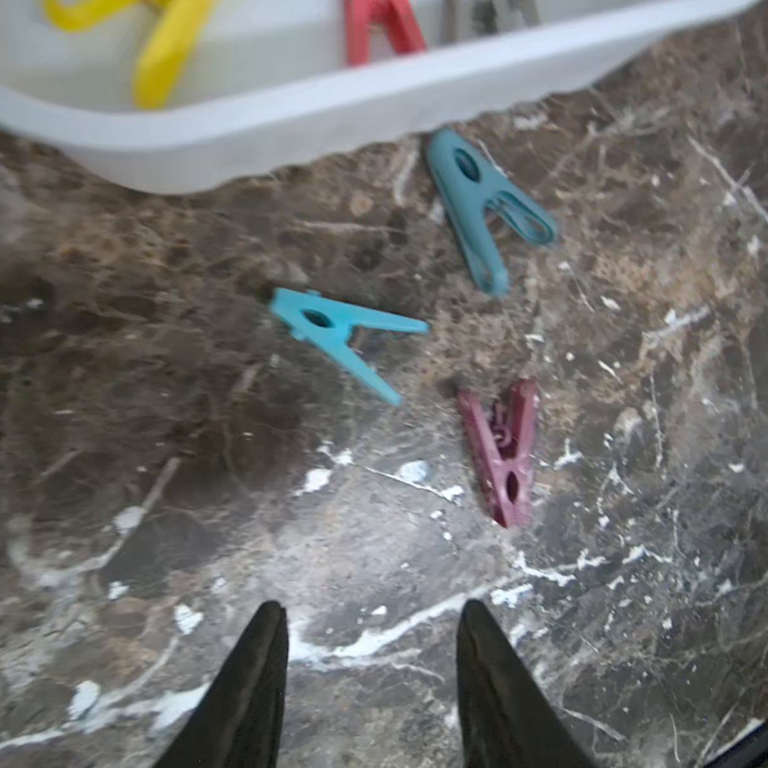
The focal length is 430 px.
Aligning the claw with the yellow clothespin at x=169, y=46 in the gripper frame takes 2 inches to the left and 4 inches up.
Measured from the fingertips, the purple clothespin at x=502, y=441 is 4 inches away.
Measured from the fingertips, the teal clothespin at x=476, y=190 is 5 inches away.
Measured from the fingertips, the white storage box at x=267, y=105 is 4 inches away.
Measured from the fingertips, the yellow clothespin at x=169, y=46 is 6 inches away.
